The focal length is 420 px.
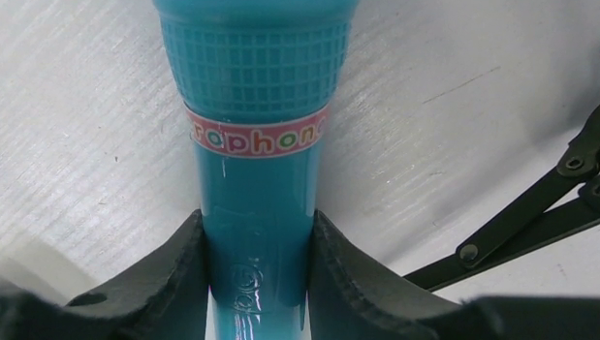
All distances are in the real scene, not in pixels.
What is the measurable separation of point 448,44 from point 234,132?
0.238 feet

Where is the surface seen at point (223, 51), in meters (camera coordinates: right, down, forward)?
(-0.015, -0.023, 0.081)

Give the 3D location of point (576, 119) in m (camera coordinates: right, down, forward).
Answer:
(0.088, -0.016, 0.141)

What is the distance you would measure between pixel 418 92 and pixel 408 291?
0.235ft

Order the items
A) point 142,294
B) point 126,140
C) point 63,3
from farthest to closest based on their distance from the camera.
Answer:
1. point 126,140
2. point 63,3
3. point 142,294

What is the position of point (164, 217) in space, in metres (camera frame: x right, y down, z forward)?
(-0.049, 0.017, 0.147)

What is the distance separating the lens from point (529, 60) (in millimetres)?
130

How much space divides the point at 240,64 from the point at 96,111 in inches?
2.68

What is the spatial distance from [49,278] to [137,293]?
111mm

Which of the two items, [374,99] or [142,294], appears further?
[374,99]

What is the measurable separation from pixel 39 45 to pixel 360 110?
98 mm

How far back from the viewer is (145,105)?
126mm

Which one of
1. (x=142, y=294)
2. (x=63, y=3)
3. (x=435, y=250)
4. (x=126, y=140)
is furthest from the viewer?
(x=435, y=250)

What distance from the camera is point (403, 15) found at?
0.120m

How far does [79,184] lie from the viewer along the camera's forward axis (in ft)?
0.453

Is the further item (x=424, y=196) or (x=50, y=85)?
(x=424, y=196)

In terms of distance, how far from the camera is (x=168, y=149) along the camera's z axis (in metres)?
0.134

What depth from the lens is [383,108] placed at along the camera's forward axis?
0.134m

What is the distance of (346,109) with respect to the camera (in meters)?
0.133

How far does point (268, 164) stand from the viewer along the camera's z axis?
0.097 meters

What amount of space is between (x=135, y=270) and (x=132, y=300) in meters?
0.020

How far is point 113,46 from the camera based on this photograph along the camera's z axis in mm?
117

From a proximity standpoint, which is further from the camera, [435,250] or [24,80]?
[435,250]
